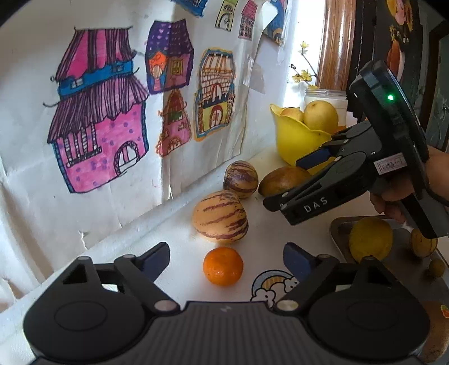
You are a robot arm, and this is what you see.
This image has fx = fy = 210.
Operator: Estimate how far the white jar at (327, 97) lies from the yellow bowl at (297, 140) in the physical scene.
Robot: Around 94 millimeters.
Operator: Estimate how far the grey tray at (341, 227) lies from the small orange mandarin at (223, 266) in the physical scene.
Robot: Around 167 millimeters.
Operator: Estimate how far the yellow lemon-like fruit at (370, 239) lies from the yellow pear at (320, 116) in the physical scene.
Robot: Around 185 millimeters.
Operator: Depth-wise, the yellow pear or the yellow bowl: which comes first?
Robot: The yellow pear is closer.
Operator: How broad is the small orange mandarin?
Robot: I'd say 34 millimeters.
